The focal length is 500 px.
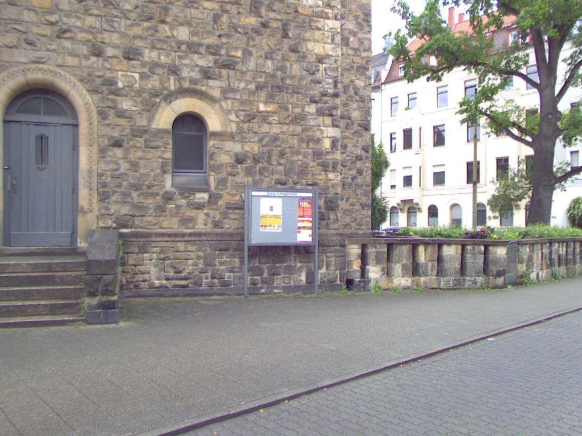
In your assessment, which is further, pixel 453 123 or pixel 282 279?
pixel 453 123

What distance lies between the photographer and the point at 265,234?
951cm

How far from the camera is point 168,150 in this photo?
364 inches

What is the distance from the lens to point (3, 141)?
8648mm

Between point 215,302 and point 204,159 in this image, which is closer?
point 215,302

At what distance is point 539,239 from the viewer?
12.8 metres

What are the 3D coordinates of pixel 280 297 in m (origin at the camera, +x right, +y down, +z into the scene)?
(-0.19, 1.42, 9.31)

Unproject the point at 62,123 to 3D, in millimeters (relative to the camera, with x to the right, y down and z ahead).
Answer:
(-4090, -1629, 8926)

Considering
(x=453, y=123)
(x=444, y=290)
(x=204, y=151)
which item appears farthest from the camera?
(x=453, y=123)

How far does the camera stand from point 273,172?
32.4ft

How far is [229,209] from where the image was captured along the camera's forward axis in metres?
9.60

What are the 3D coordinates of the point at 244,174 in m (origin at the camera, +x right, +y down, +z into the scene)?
(-0.89, -0.80, 9.70)

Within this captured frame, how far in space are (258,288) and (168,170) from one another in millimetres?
2739

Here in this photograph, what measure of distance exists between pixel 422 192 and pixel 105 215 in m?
42.9

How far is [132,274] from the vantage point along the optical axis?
8913 millimetres

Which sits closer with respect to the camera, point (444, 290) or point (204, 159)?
point (204, 159)

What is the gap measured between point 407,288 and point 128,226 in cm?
580

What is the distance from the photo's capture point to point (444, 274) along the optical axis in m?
11.0

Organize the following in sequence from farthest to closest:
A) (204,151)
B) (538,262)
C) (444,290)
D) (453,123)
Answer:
(453,123) > (538,262) > (444,290) > (204,151)

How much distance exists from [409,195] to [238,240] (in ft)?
136

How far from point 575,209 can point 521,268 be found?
30313 mm

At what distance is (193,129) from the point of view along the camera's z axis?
11.1 metres

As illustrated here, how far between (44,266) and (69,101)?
3.12 m
